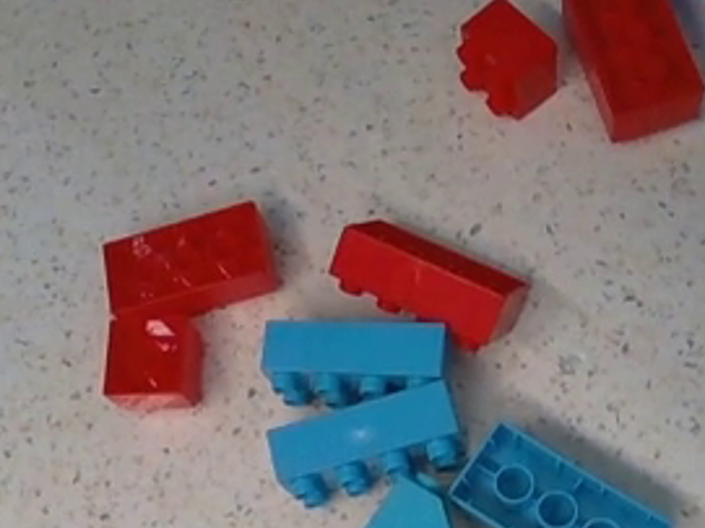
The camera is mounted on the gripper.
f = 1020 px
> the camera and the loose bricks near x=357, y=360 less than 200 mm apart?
no
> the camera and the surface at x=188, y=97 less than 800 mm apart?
yes
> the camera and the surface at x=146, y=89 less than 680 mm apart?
yes
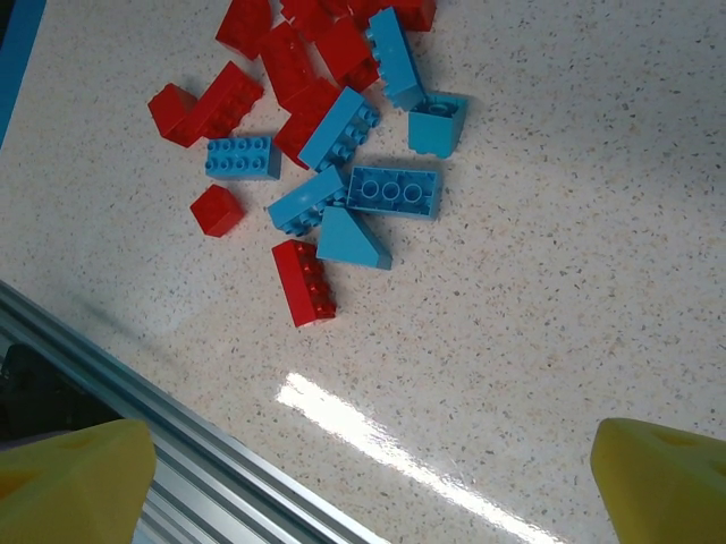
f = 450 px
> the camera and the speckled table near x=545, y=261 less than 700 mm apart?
yes
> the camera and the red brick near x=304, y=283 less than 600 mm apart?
yes
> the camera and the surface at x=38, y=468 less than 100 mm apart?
yes
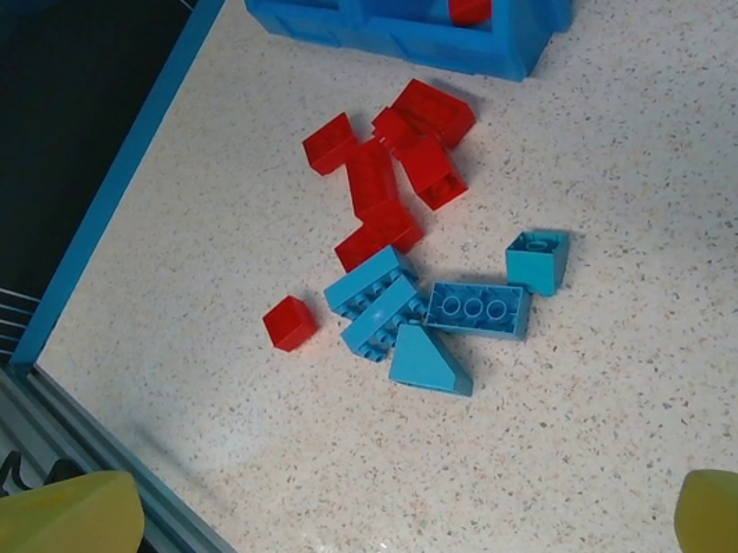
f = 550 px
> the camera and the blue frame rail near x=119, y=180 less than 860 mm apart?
yes
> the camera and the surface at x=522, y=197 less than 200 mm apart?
no
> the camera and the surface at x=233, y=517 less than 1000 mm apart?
yes
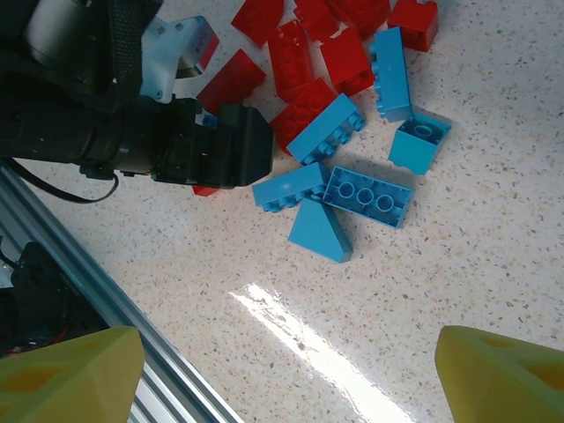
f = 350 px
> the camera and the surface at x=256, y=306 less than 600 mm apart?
yes
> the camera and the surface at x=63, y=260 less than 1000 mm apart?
yes
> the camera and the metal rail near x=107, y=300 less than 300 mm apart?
no
